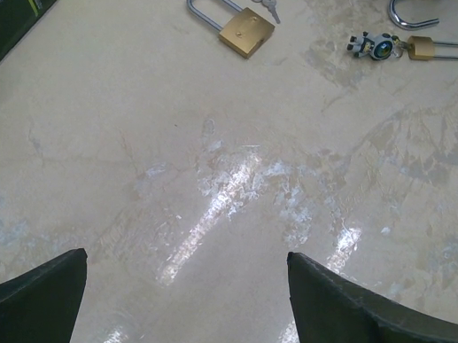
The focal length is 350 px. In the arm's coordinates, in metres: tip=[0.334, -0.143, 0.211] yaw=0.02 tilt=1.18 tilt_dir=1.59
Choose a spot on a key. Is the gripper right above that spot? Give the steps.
Key: pixel (268, 3)
Spot straight below the gripper: (193, 296)
Offset right in the image ~ 0.094 m
Offset up in the image ~ 0.367 m
Image right, in the arm's axes = (cos(yaw), sin(yaw)) = (cos(0.02), sin(0.02)) = (1.000, 0.020)
Image up, in the arm's axes = (-sin(yaw), cos(yaw)) = (-0.020, 1.000)
Move = offset right * image right + offset up * image up = 0.094 * (1.000, 0.020) + 0.367 * (-0.020, 1.000) = (0.087, 0.369) m
Target = tip + move = (0.334, -0.143) + (0.087, 0.369) = (0.421, 0.226) m
Length of the move = sqrt(0.087**2 + 0.369**2) = 0.379 m
Lined up (within 0.02 m)? 0.379 >= 0.02, so no
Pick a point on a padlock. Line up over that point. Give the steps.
Padlock: pixel (247, 30)
Spot straight below the gripper: (193, 296)
Offset right in the image ~ 0.063 m
Offset up in the image ~ 0.310 m
Image right, in the arm's axes = (cos(yaw), sin(yaw)) = (cos(0.02), sin(0.02)) = (1.000, 0.020)
Image up, in the arm's axes = (-sin(yaw), cos(yaw)) = (-0.020, 1.000)
Move = offset right * image right + offset up * image up = 0.063 * (1.000, 0.020) + 0.310 * (-0.020, 1.000) = (0.057, 0.311) m
Target = tip + move = (0.334, -0.143) + (0.057, 0.311) = (0.391, 0.168) m
Length of the move = sqrt(0.057**2 + 0.311**2) = 0.316 m
Lined up already (within 0.02 m)? 0.316 >= 0.02, so no
